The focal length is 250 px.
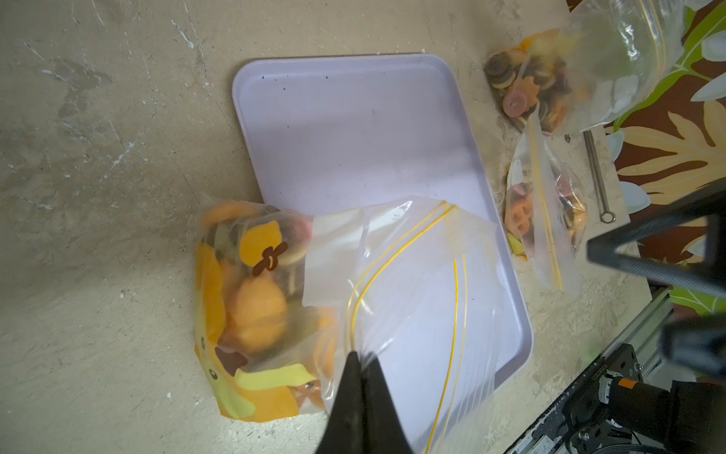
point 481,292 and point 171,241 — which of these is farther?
point 481,292

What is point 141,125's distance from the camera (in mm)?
200

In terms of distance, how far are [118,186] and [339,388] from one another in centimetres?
22.1

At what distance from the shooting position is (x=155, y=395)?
7.24 inches

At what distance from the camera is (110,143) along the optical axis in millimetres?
191

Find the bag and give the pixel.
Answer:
(396, 275)

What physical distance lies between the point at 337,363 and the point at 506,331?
0.957 feet

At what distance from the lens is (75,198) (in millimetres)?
180

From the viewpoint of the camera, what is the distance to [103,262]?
0.181 metres

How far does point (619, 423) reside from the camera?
36.6cm

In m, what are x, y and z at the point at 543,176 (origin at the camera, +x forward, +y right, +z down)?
(0.272, 0.195, -0.048)

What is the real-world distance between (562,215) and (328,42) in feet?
1.012

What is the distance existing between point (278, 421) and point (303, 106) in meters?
0.267

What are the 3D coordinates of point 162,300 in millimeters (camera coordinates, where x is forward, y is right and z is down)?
(192, -150, 54)

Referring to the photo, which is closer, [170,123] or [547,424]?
[170,123]

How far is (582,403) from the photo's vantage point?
14.22 inches

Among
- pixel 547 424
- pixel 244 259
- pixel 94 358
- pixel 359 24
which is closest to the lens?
pixel 244 259

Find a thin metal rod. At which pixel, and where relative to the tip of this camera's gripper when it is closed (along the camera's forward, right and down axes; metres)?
(596,171), offset (0.364, 0.424, -0.140)

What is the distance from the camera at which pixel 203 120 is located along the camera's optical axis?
21.8 centimetres
